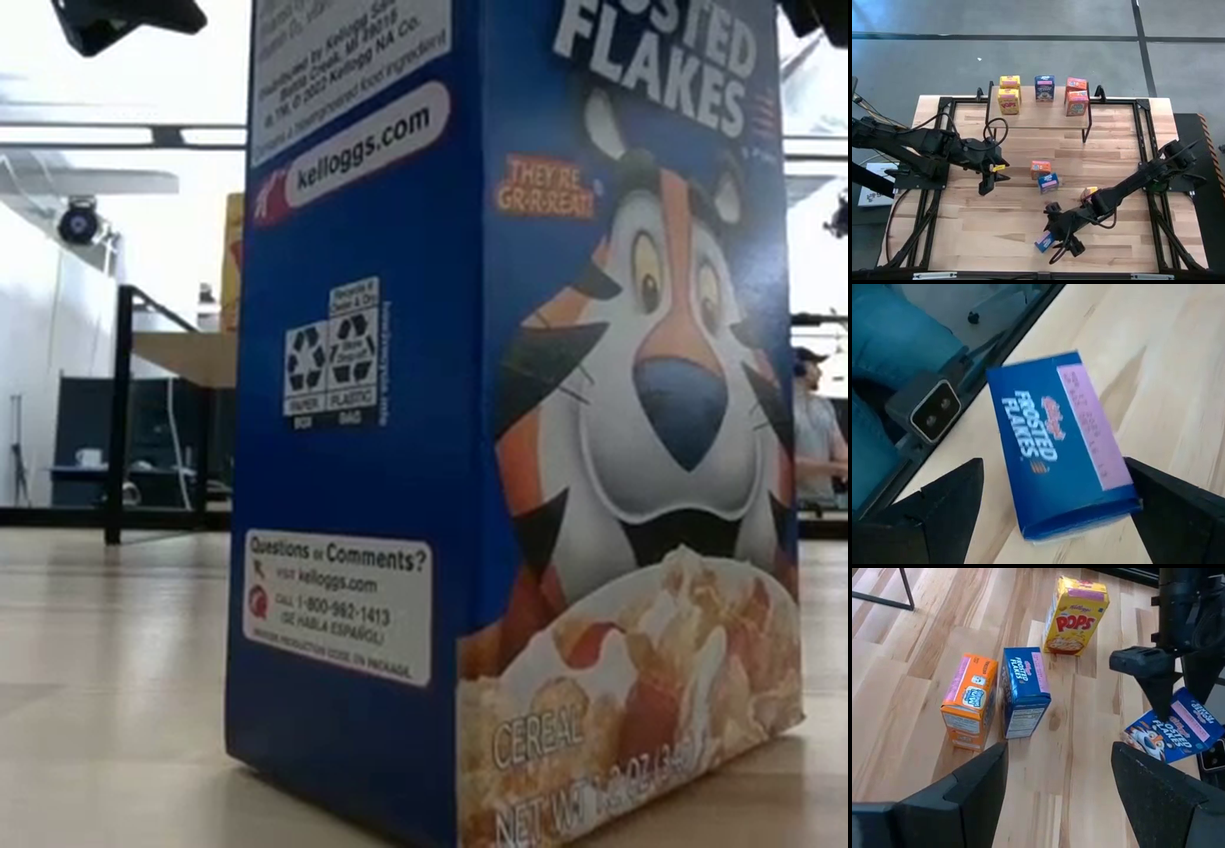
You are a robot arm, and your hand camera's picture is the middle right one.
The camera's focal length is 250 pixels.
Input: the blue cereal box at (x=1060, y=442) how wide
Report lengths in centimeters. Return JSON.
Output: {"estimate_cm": 4.1}
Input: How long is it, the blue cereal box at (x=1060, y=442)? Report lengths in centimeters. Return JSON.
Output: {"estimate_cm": 7.2}
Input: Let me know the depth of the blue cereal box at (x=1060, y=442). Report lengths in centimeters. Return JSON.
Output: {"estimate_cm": 9.2}
